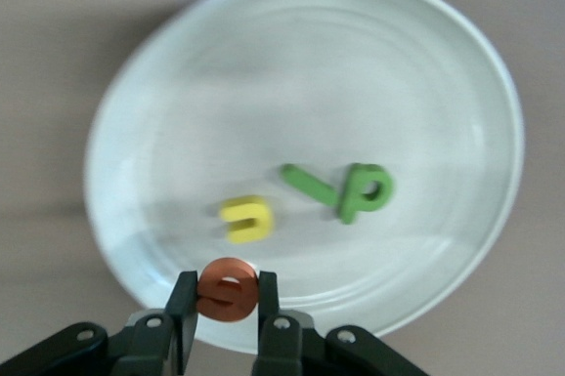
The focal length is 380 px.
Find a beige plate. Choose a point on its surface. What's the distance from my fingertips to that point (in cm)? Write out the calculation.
Where the fingertips would meet: at (229, 295), depth: about 16.4 cm
Beige plate: at (427, 39), depth: about 16.1 cm
Forward = object depth - fingertip depth = 16.1 - 16.4 = -0.3 cm
Right of the fingertips: about 8.5 cm
Down from the fingertips: about -11.1 cm
Distance = sqrt(forward^2 + right^2 + down^2) = sqrt((-0.3)^2 + 8.5^2 + (-11.1)^2) = 14.0 cm
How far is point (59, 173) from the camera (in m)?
0.188
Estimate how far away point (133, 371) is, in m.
0.089
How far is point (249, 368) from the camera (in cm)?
25.4
